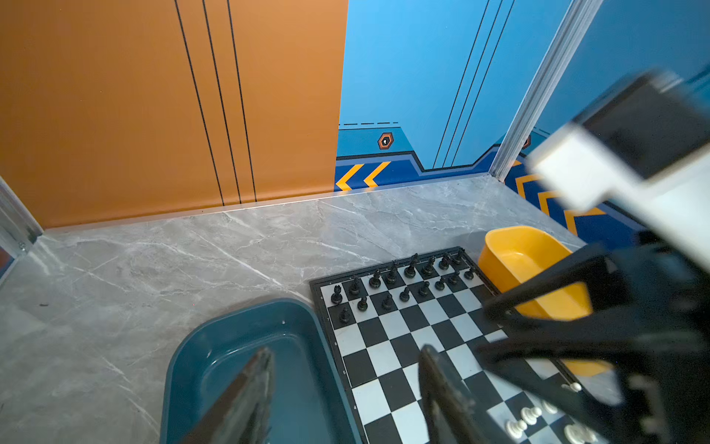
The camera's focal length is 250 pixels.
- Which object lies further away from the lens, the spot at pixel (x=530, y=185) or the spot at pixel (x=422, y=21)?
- It's the spot at pixel (x=530, y=185).
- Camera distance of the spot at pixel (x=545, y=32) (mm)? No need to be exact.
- The camera is 632 mm from the spot at pixel (x=545, y=32).
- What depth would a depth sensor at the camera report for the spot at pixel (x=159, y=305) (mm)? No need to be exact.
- Its depth is about 375 mm.
